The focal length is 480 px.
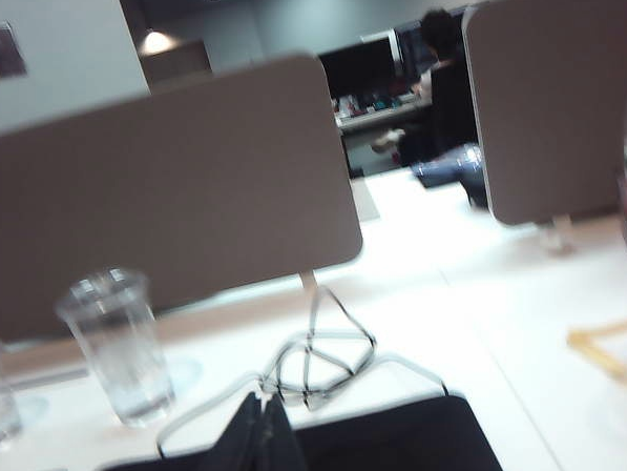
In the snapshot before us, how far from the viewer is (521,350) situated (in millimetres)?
484

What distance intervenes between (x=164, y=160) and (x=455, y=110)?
7.674 feet

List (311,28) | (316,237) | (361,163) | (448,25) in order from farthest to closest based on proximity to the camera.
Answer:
(311,28) > (361,163) > (448,25) > (316,237)

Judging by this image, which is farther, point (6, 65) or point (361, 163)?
point (361, 163)

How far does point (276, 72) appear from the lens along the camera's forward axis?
2.109 feet

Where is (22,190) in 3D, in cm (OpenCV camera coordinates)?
(-43.1, -6.6, 70.8)

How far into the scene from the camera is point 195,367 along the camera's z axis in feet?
2.032

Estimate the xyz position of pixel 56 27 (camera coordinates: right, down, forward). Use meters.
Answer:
(-0.947, -0.764, 1.747)

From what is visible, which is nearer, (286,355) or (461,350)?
(461,350)

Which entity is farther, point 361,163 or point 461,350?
point 361,163

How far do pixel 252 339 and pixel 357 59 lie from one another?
343.6 cm

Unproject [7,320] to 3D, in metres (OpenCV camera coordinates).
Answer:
(-0.506, 0.140, 0.793)

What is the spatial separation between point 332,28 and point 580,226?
376.3 centimetres

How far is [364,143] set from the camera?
3796mm

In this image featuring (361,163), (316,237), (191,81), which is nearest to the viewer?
(191,81)

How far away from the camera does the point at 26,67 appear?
173.9 centimetres

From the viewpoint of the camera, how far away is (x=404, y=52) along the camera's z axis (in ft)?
12.027

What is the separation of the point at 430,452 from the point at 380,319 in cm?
23.8

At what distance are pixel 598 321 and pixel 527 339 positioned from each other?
0.242ft

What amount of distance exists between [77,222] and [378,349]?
492mm

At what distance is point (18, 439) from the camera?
0.562 meters

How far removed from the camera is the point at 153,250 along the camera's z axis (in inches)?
29.25

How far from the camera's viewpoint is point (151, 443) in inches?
19.45
